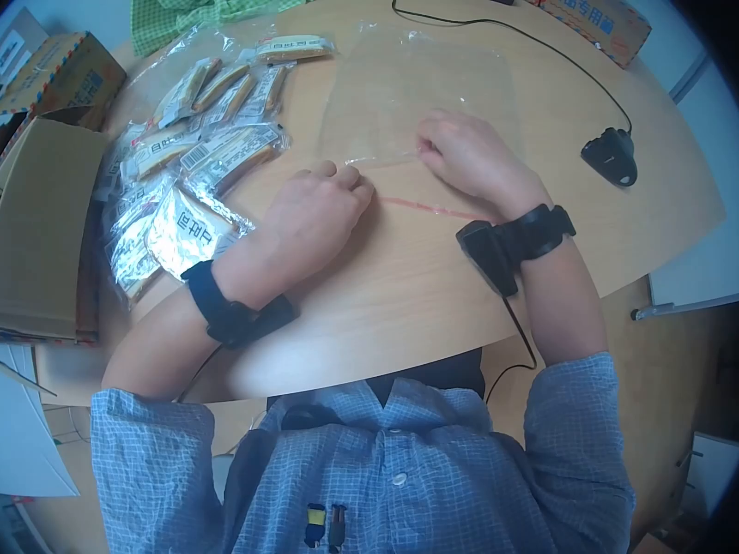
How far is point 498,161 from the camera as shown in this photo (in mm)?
199

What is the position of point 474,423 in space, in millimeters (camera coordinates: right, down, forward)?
(148, 196, 330)

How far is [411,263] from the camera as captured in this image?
26.7 cm

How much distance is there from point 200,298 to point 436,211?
228mm

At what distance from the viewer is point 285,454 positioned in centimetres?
19.3

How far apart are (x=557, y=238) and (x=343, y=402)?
0.958ft

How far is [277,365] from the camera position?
25.4cm

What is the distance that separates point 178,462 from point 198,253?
20.4cm

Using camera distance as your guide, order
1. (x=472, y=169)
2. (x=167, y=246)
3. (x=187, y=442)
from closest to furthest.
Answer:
(x=187, y=442) < (x=472, y=169) < (x=167, y=246)

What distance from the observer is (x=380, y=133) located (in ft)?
0.968

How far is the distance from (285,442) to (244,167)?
287 mm

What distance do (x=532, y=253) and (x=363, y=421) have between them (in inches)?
9.88

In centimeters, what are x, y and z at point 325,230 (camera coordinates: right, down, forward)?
(-3.2, -3.4, 20.5)

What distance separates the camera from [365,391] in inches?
13.31

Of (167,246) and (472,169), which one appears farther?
(167,246)

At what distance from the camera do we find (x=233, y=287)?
0.587 ft

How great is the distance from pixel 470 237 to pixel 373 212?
0.103 meters

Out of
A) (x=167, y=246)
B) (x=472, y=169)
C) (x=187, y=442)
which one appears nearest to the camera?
(x=187, y=442)

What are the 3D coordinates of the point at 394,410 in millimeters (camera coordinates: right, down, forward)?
(32, 157, 309)

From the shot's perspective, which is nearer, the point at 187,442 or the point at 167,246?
the point at 187,442

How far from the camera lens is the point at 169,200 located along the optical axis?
0.246 meters

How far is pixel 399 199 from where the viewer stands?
280 mm
